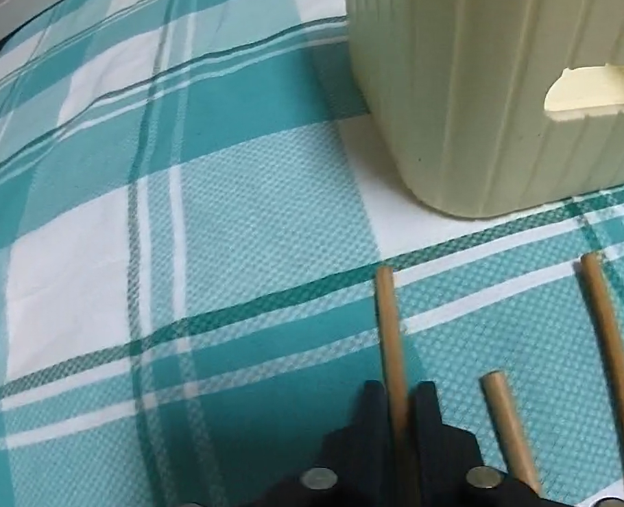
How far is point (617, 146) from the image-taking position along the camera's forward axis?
0.119 m

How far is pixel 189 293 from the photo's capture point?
15.2cm

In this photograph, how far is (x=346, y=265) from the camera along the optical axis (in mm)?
146

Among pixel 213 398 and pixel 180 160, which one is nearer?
pixel 213 398

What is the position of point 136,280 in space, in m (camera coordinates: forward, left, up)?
(0.160, 0.071, -0.010)

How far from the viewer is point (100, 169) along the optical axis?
0.201m

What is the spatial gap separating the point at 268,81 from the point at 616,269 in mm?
184

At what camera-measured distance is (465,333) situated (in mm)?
126

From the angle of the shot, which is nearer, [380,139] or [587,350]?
[587,350]

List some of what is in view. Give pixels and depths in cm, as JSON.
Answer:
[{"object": "cream utensil holder", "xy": [509, 41], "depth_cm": 8.3}, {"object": "teal plaid cloth", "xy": [125, 178], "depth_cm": 19.2}]

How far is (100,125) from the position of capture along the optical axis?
223mm

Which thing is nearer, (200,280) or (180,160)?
(200,280)

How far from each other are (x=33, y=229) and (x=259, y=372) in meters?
0.155

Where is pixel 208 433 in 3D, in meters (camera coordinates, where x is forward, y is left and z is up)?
(0.125, 0.035, -0.056)

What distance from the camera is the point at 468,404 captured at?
114mm

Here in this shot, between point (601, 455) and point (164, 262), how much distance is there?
17.0cm

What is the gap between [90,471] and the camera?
124mm

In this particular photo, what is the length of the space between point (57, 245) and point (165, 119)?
3.34 inches
